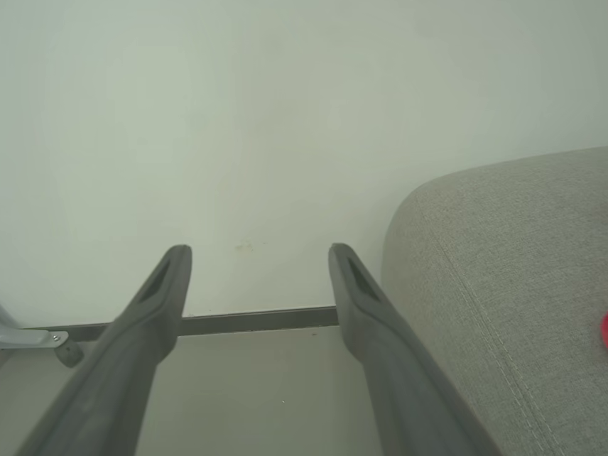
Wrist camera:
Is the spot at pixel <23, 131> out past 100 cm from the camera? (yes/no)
No
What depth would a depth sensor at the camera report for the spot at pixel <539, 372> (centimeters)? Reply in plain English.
It's about 21.9 cm away.
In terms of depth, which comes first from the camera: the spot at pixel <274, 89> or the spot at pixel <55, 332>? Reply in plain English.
The spot at pixel <274, 89>.
